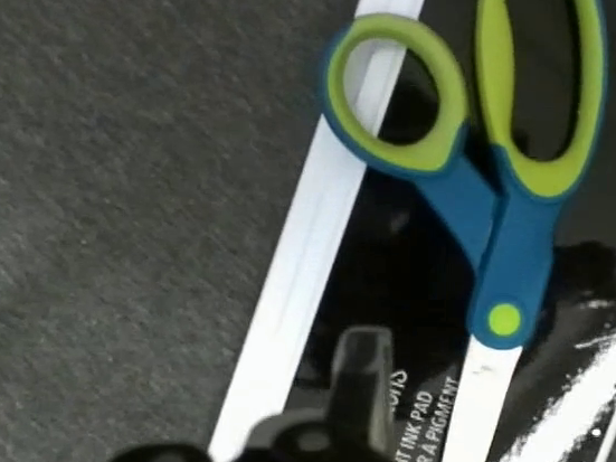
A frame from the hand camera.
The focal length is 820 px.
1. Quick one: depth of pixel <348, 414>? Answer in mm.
About 125 millimetres from the camera.
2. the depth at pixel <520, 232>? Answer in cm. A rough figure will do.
Estimated at 24 centimetres.
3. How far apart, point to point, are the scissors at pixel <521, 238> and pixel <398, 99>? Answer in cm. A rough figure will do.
Around 6 centimetres.
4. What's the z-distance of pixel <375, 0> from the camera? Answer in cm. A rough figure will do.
Pixel <375, 0> sits about 26 centimetres away.
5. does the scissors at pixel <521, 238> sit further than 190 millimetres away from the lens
Yes
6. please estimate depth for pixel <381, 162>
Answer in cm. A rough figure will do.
That's 24 centimetres.
